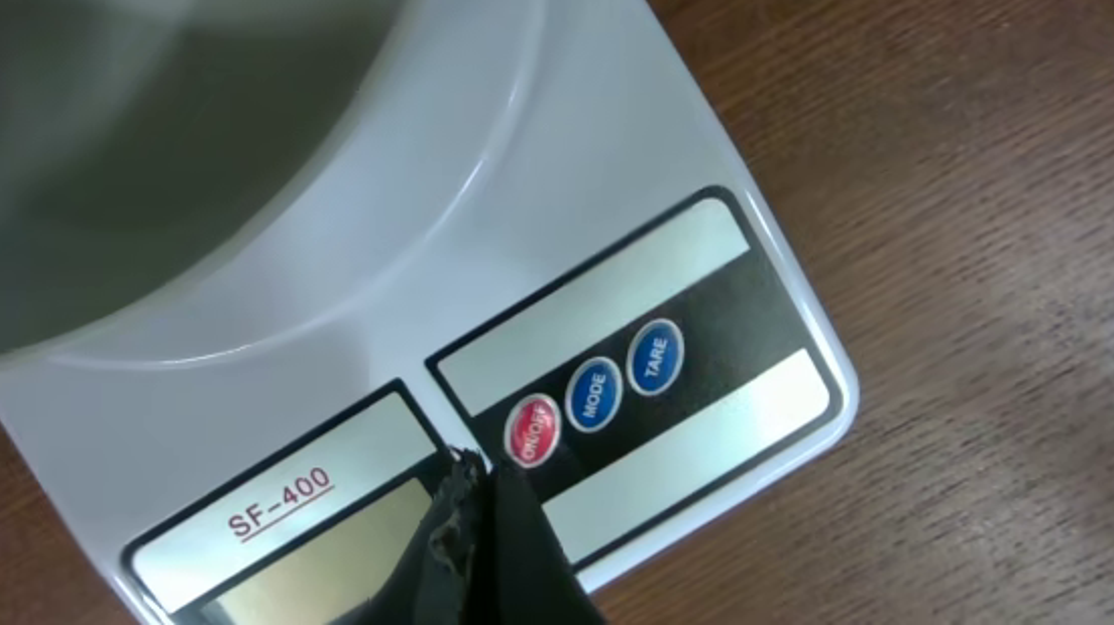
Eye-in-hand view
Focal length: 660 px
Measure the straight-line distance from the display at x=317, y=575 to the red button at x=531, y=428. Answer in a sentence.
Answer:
Measured in 3D, the distance from the display to the red button is 54 millimeters.
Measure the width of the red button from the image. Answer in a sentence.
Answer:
The red button measures 11 millimeters across.
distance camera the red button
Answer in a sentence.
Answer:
The camera sees the red button at a depth of 132 millimeters.
